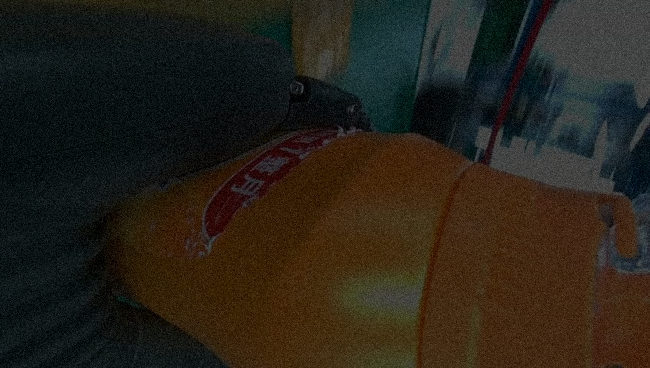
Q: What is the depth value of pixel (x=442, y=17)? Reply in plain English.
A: Measured from the camera, pixel (x=442, y=17) is 76.9 centimetres away.
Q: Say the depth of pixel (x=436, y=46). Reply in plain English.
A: Measured from the camera, pixel (x=436, y=46) is 80.9 centimetres away.
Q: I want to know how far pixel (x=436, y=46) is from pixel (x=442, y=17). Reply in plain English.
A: In the real scene, pixel (x=436, y=46) and pixel (x=442, y=17) are separated by 6.6 centimetres, point to point.
